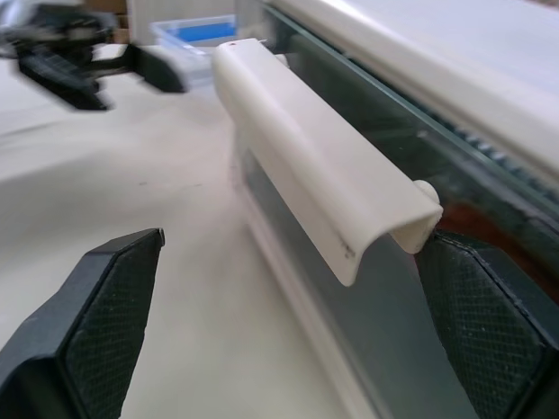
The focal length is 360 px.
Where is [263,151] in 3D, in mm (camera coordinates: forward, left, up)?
(118, 5, 19)

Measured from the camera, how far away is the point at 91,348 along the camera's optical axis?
0.061 metres

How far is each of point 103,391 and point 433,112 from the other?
10.2cm

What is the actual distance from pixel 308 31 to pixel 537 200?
10.5cm

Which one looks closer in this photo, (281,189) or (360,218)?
(360,218)

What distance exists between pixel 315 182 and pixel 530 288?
5.0cm

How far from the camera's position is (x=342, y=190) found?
8.7 cm

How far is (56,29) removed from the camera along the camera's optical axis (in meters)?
0.228

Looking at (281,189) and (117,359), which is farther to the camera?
(281,189)

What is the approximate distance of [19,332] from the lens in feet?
0.186

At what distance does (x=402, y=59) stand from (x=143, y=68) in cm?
24.2

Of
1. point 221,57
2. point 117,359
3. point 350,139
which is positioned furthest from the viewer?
point 221,57

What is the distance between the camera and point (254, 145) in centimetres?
12.5

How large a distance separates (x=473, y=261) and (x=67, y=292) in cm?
7.9

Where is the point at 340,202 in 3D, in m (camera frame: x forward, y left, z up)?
(0.085, -0.015, 0.002)

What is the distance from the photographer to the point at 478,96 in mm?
86

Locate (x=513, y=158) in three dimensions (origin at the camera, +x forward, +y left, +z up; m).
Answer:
(0.085, -0.056, 0.012)

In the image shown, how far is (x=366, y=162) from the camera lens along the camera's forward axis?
0.093 metres

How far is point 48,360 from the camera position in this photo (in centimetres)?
5.3

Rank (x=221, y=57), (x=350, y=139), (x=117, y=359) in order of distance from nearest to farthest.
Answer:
1. (x=117, y=359)
2. (x=350, y=139)
3. (x=221, y=57)

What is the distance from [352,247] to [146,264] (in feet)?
0.163

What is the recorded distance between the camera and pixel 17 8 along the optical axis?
0.728ft
